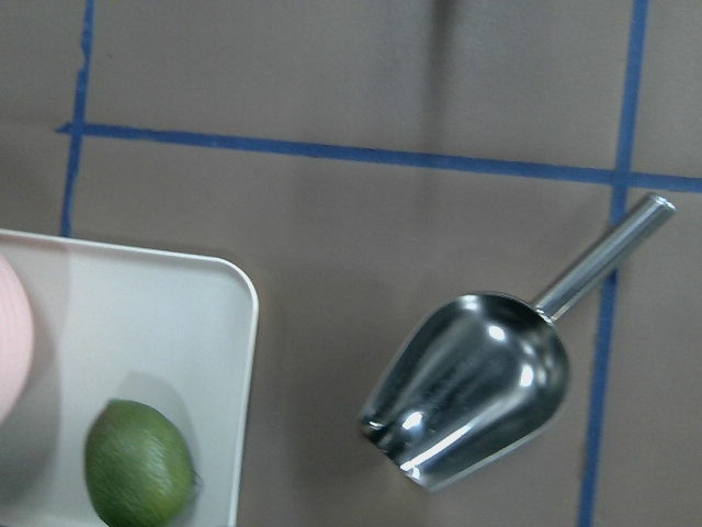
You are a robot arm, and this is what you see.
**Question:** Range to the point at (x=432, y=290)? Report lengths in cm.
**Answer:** 36.1 cm from the camera.

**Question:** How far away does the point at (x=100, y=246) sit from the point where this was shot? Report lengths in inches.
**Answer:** Approximately 15.4 in.

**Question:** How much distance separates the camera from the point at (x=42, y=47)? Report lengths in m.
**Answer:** I'd say 0.402 m.

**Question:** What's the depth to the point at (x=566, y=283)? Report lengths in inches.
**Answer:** 12.0 in from the camera.

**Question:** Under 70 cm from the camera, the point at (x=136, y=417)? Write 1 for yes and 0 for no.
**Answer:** 1

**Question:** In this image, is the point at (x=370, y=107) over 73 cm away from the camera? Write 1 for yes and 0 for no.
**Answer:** 0

